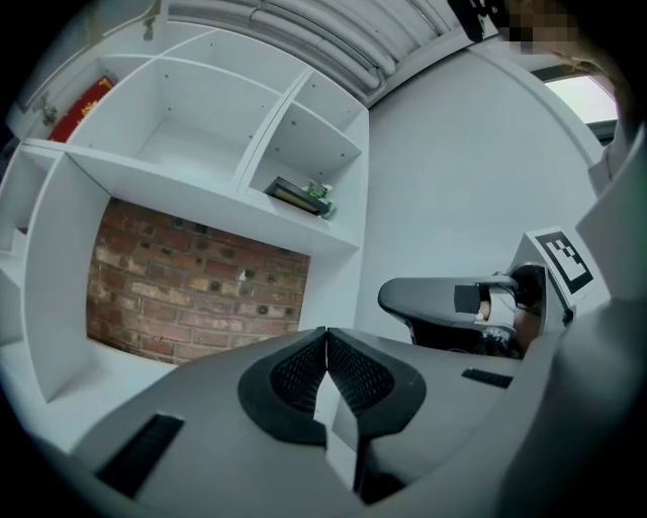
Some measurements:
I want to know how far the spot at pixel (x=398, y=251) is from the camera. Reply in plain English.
Somewhere near 657 mm.
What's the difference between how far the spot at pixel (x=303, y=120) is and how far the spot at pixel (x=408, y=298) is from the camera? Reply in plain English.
The spot at pixel (x=303, y=120) is 250 mm farther back.
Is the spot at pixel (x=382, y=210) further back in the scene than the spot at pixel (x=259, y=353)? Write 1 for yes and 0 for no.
1
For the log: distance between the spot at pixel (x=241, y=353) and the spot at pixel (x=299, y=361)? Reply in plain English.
About 32 mm apart.
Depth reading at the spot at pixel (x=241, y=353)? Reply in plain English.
The camera is 68 mm from the spot at pixel (x=241, y=353).
